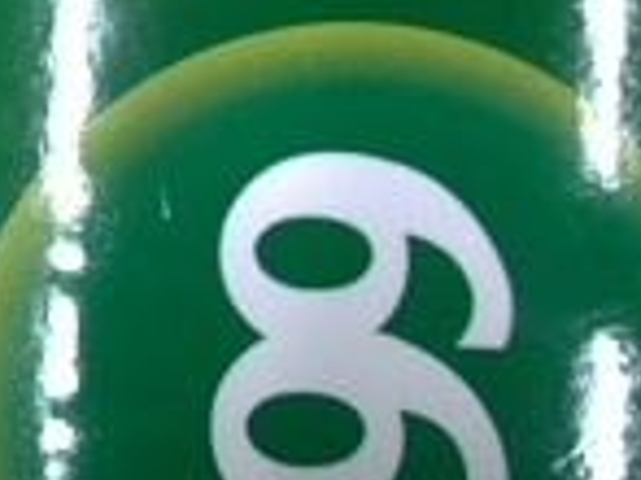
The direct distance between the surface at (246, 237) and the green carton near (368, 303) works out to 10 mm.
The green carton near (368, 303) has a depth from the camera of 70 mm.
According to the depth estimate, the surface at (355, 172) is 70 mm from the camera.
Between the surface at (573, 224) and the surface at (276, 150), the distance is 22 mm.
